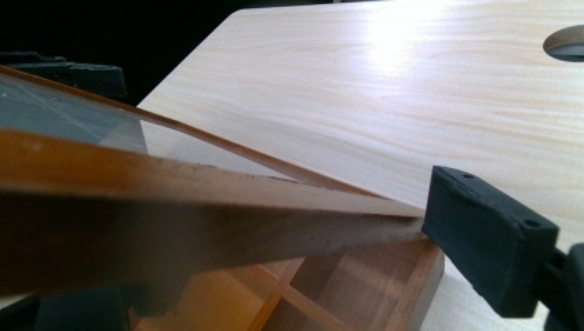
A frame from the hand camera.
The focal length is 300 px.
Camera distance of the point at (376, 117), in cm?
The depth is 29.3 centimeters.
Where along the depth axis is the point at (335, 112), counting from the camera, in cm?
Maybe 32.0 centimeters.
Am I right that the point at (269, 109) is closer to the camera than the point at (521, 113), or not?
no
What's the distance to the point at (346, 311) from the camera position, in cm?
19.8 centimeters.
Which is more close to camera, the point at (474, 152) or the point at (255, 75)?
The closer one is the point at (474, 152).
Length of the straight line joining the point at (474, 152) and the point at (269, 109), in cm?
About 22.5 centimeters.
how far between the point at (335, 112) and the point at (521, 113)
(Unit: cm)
16.0 centimeters
